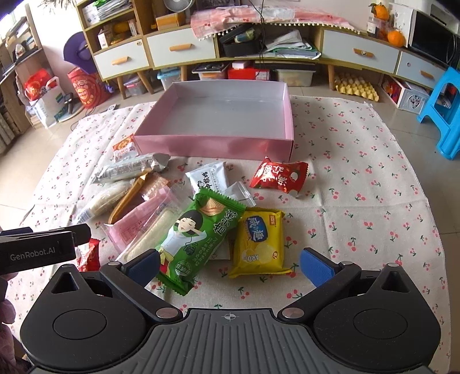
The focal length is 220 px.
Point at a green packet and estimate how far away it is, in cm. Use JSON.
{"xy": [192, 239], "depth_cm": 19.8}
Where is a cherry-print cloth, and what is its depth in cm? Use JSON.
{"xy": [361, 208], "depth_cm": 25.8}
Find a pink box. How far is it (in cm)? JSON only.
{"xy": [243, 120], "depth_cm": 38.5}
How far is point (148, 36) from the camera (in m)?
0.835
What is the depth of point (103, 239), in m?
0.264
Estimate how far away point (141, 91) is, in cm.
118.6
